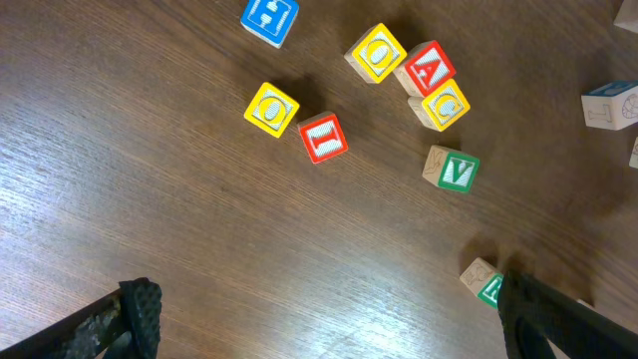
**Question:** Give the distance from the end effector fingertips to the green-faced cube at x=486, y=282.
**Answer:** 0.286 meters

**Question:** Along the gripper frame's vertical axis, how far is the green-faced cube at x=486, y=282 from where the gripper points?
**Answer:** 0.159 meters down

